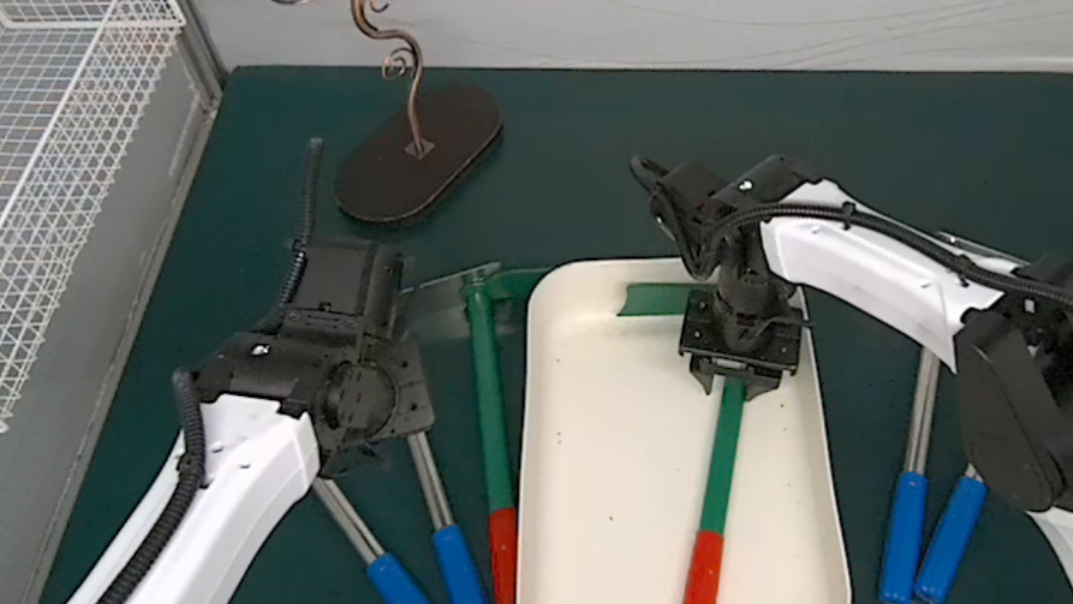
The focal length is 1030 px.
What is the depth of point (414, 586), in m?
0.847
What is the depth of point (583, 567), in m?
0.863
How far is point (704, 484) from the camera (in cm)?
90.4
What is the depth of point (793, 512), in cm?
89.9
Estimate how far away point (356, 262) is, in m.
0.657
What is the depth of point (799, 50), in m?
1.232
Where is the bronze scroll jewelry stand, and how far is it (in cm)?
(407, 157), 114.1 cm
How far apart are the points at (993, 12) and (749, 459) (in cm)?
61.3
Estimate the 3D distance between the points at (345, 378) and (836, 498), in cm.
42.5
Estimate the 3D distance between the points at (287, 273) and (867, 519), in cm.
53.2
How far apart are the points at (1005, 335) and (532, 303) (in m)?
0.489
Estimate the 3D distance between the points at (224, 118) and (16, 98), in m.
0.419
